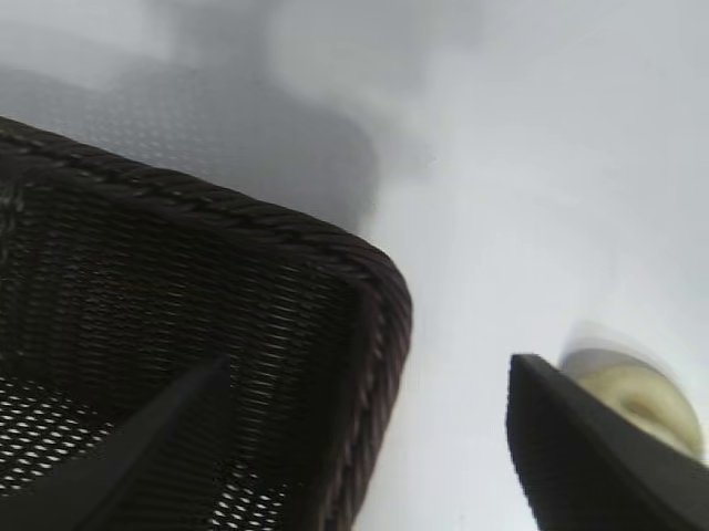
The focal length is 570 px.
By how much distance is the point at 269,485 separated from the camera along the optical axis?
304mm

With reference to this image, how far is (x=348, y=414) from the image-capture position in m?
0.204

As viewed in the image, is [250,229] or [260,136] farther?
[260,136]

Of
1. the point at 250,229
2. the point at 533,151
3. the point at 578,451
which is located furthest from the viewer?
the point at 533,151

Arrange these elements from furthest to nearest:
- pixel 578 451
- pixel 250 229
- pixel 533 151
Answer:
pixel 533 151 > pixel 250 229 > pixel 578 451

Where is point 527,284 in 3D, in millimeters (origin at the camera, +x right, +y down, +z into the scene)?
(88, 16, 294)

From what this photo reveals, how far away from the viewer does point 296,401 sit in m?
0.308

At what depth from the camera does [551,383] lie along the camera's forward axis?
10.3 cm

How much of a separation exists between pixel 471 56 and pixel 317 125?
0.296ft

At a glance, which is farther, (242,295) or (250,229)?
(242,295)

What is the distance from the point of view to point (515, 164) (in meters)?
0.297

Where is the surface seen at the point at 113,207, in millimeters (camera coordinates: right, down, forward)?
(-139, -26, 324)

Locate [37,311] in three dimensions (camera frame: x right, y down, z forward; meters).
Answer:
(-0.184, 0.033, 0.328)

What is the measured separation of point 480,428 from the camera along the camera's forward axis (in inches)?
11.76

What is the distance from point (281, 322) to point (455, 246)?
103 mm

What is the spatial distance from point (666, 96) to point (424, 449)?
219mm

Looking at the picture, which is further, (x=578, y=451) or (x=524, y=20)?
(x=524, y=20)

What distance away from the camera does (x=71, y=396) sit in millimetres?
324

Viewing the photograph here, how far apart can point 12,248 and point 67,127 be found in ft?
0.252

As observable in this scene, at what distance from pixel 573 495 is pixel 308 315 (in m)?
0.226

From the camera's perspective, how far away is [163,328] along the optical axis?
0.318 m

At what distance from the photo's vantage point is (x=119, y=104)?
0.334 meters

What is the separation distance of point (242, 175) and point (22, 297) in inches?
5.71
